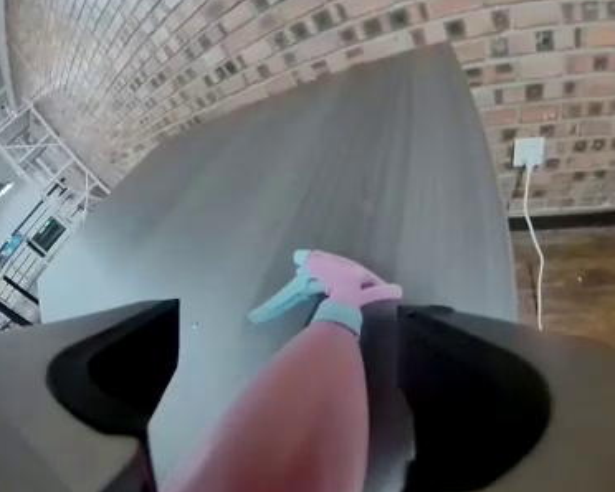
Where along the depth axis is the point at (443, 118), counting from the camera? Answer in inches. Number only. 10.2
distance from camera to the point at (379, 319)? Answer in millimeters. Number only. 175
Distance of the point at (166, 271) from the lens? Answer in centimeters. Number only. 32.9
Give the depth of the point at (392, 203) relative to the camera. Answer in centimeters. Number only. 23.1
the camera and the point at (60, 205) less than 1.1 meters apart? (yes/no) No
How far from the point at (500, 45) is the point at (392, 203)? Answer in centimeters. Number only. 55.2
